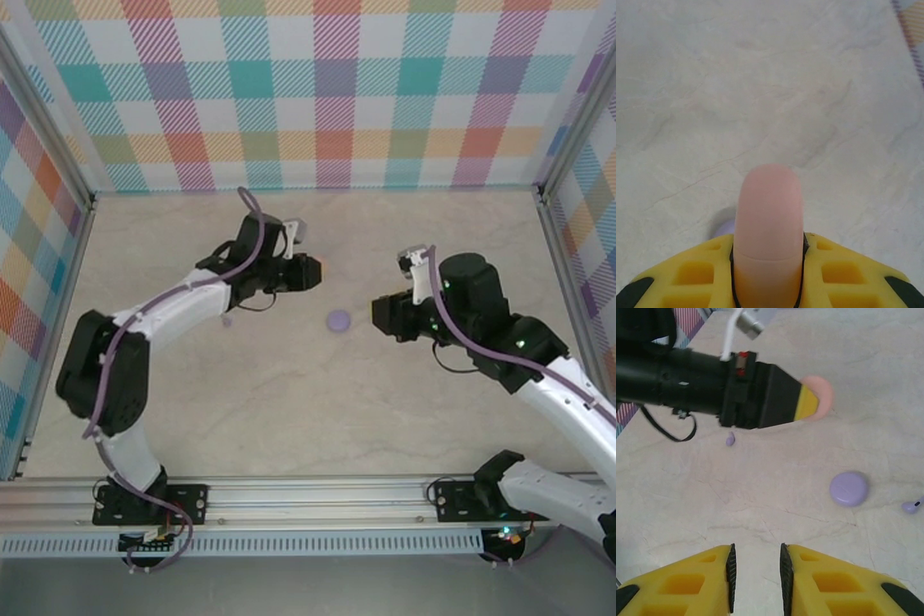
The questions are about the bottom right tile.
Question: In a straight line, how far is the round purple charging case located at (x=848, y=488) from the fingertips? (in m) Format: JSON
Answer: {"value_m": 0.281}

